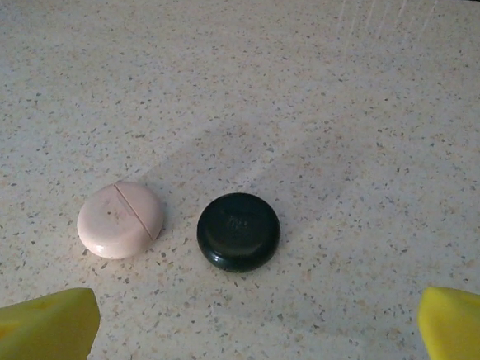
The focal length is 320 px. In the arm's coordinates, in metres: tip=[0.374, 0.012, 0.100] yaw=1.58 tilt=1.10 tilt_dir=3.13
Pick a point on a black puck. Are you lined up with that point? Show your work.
Black puck: pixel (238, 226)
Going straight down, the gripper lands at: (250, 356)
Offset right in the image ≈ -0.006 m
Offset up in the image ≈ 0.062 m
Image right, in the arm's axes = (cos(yaw), sin(yaw)) = (cos(1.58), sin(1.58)) = (-0.009, 1.000)
Image up, in the arm's axes = (-sin(yaw), cos(yaw)) = (-1.000, -0.009)
Move = offset right × image right + offset up × image up = -0.006 × (-0.009, 1.000) + 0.062 × (-1.000, -0.009) = (-0.062, -0.007) m
Goal = tip + move = (0.374, 0.012) + (-0.062, -0.007) = (0.312, 0.005) m
Distance to move = √((-0.062)² + (-0.007)²) = 0.062 m
Lined up (within 0.02 m)? 0.062 ≥ 0.02, so no
